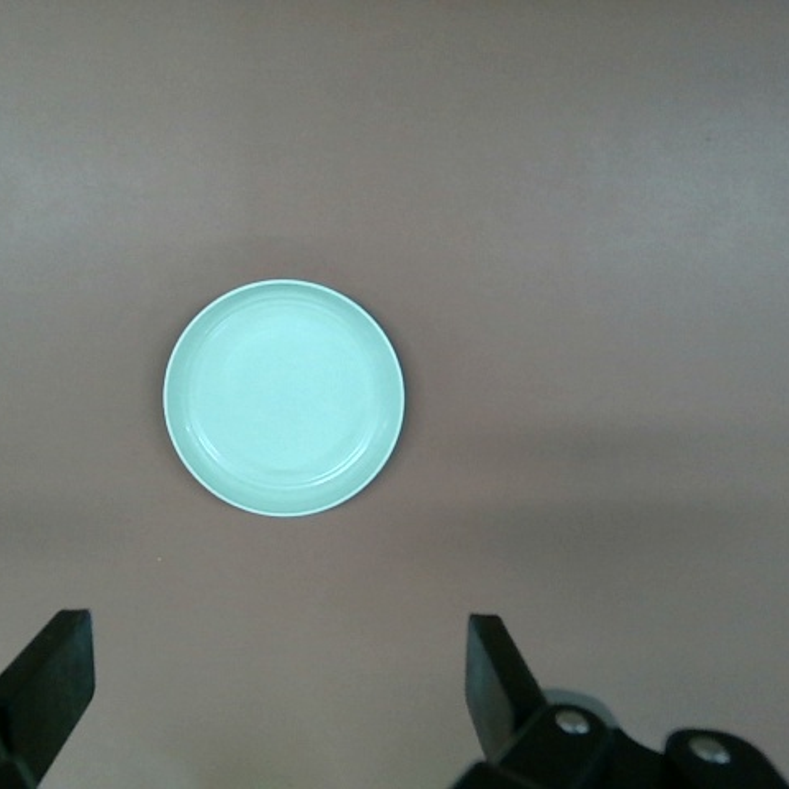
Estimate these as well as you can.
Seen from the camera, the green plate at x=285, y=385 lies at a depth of 54.5 centimeters.
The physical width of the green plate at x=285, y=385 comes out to 19.8 centimeters.
